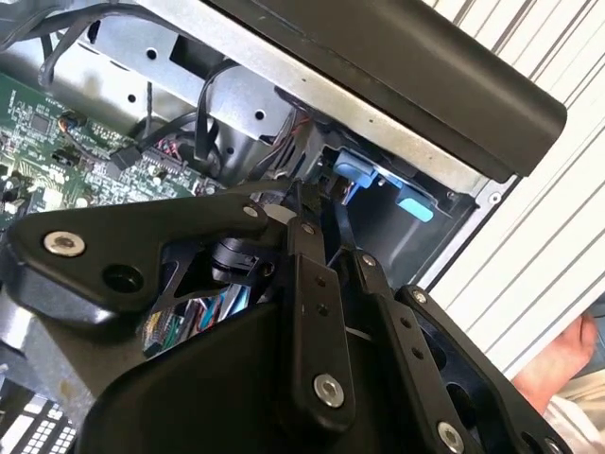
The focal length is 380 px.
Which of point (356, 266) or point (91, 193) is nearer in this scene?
point (356, 266)

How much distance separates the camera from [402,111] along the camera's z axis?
0.446 feet

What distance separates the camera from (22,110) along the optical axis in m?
0.27

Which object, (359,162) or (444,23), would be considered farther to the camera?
(359,162)

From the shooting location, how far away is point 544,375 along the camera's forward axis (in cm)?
53.3

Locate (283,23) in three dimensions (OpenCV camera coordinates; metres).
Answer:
(-0.006, -0.067, 0.122)

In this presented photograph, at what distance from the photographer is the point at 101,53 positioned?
0.19 metres

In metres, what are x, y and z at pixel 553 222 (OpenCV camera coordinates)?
(0.235, -0.003, 0.345)

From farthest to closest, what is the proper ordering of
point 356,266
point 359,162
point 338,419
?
point 359,162
point 356,266
point 338,419

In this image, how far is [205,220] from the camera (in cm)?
9.6

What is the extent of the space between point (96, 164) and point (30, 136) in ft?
0.16

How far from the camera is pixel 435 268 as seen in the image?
0.17 metres

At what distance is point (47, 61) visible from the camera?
0.14 m

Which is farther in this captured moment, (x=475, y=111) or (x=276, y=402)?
(x=475, y=111)

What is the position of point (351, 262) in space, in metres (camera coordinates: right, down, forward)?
(0.016, 0.012, 0.122)

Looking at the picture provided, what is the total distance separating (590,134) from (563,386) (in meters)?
0.47

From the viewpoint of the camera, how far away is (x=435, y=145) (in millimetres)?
142

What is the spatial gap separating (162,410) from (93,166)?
281mm

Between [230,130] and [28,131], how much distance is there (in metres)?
0.15

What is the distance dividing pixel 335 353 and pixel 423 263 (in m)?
0.11

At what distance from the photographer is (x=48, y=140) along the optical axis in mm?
279

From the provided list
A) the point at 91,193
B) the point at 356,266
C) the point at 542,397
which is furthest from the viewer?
the point at 542,397
